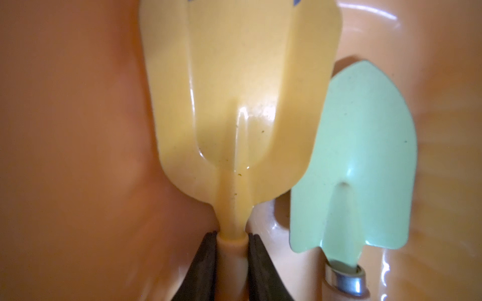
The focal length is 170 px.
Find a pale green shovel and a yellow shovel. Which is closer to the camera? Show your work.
Pale green shovel: pixel (352, 192), depth ≈ 9.0 cm
Yellow shovel: pixel (240, 60), depth ≈ 6.9 cm
Comparison: 6.9 < 9.0
Closer to the camera: yellow shovel
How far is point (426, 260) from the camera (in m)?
0.088
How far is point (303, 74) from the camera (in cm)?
7.0
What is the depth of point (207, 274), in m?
0.069
